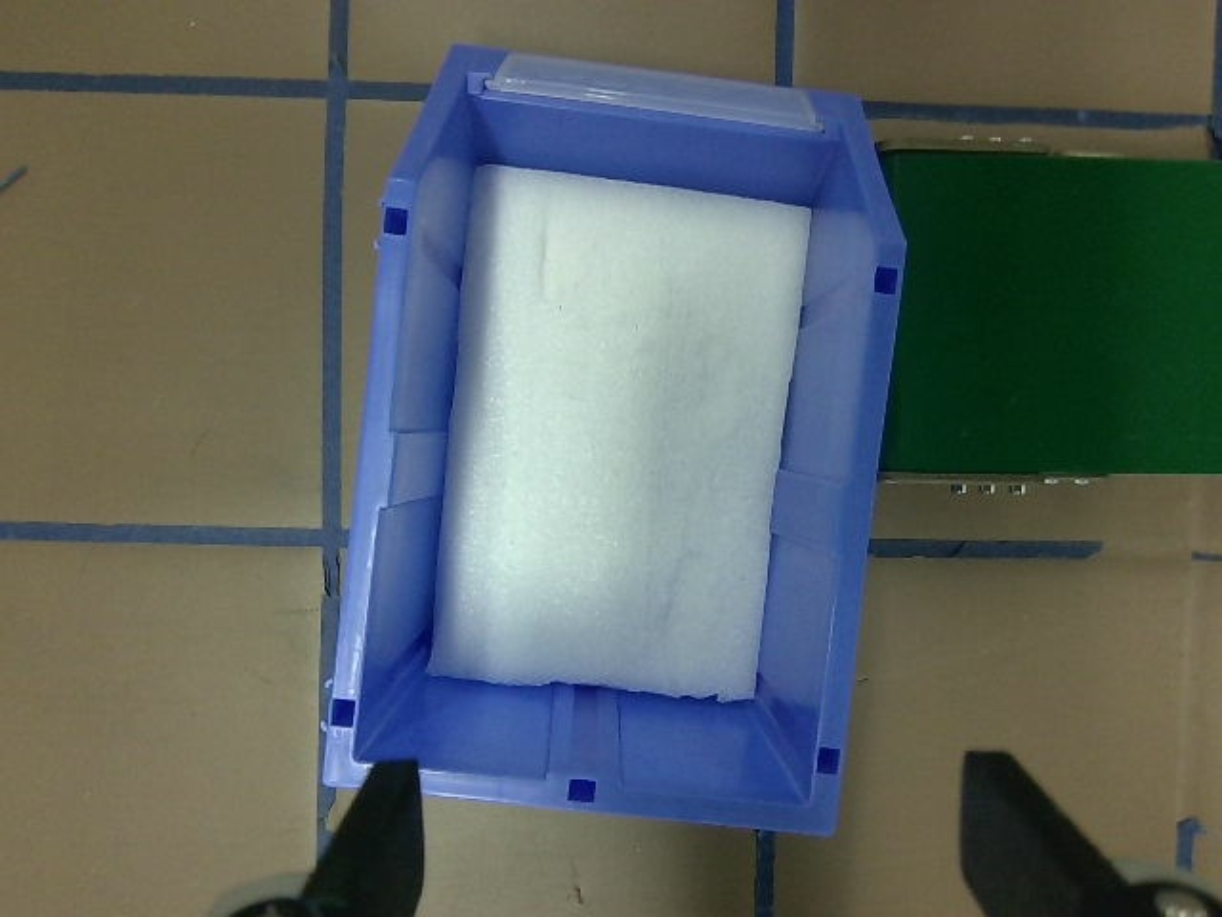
The physical width of the blue bin comes out to 198 millimetres.
The true length of the blue bin, not its pixel size, is 329 millimetres.
From the lens, the blue bin is about 387 millimetres away.
